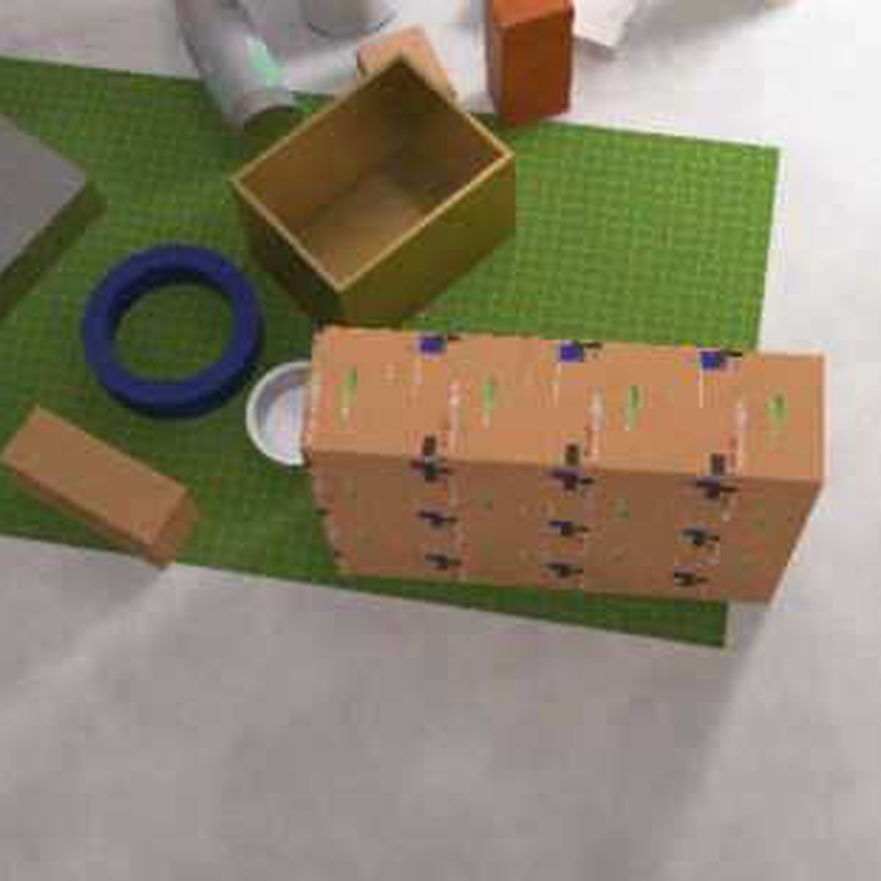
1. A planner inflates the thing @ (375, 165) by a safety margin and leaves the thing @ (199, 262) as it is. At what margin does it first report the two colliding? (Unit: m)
0.016 m.
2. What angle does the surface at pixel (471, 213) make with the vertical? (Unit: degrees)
0°.
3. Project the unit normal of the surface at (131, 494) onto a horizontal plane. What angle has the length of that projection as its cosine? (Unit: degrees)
90°.
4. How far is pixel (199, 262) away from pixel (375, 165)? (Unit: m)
0.128 m.
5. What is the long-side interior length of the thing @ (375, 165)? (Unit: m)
0.119 m.
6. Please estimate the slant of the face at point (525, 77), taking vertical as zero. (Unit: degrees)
0°.
